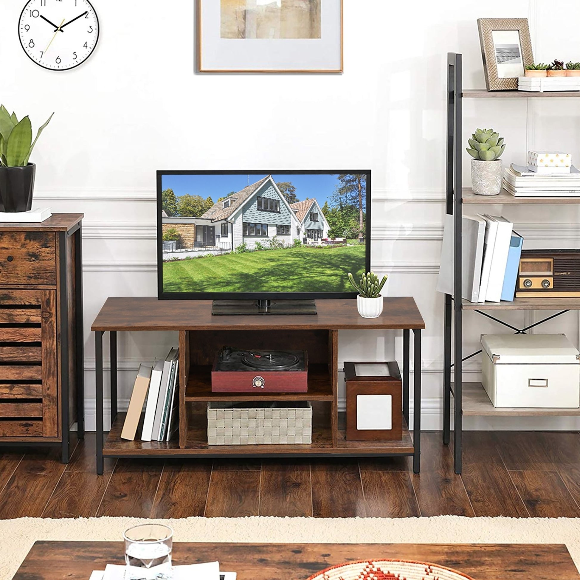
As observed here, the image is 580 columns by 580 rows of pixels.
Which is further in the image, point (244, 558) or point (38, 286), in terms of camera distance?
point (38, 286)

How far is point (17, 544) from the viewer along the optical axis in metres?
2.59

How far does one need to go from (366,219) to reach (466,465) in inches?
41.5

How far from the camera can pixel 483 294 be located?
310 centimetres

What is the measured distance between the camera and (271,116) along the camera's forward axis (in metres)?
3.38

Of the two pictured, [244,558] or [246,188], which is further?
[246,188]

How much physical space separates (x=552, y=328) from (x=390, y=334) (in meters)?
0.71

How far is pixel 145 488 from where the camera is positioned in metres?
3.01

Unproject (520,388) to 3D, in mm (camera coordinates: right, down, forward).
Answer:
(907, 389, 3201)

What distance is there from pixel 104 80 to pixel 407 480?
6.60ft

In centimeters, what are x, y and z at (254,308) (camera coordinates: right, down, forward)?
(-14, 7, 322)

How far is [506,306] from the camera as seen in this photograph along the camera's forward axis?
121 inches

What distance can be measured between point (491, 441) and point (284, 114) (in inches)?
64.5

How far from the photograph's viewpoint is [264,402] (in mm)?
3244

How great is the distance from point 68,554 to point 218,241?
5.44 ft

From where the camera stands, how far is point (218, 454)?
10.2 ft

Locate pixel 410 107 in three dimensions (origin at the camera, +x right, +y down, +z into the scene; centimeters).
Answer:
(50, -76, 337)

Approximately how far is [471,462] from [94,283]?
1.75 metres

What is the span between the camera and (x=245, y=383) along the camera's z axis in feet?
10.2

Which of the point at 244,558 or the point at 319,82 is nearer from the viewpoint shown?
the point at 244,558

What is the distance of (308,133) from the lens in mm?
3395
